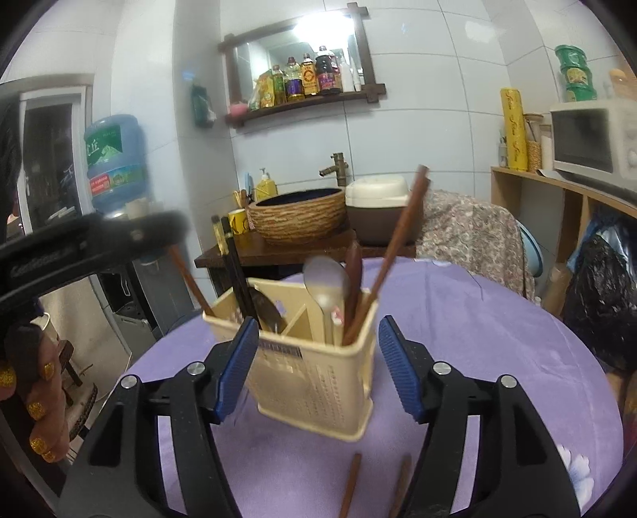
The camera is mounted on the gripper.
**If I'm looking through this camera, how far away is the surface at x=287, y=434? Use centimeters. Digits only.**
21.9

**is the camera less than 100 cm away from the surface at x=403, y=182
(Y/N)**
Y

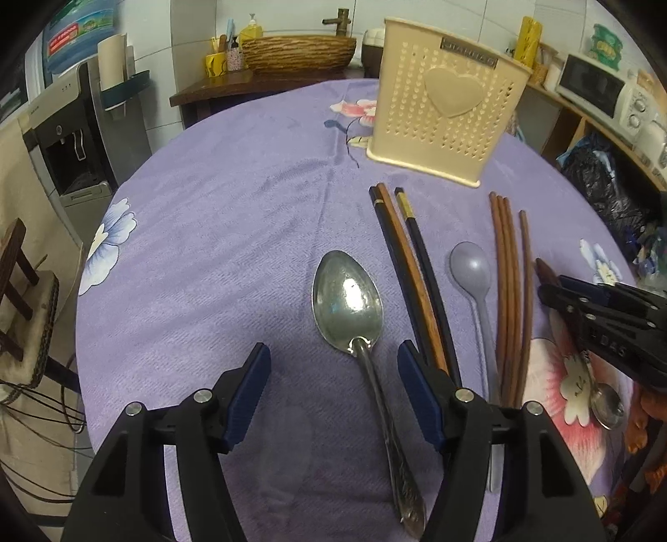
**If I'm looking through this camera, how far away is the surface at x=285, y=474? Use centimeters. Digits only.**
9.0

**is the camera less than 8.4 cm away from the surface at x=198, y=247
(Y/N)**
N

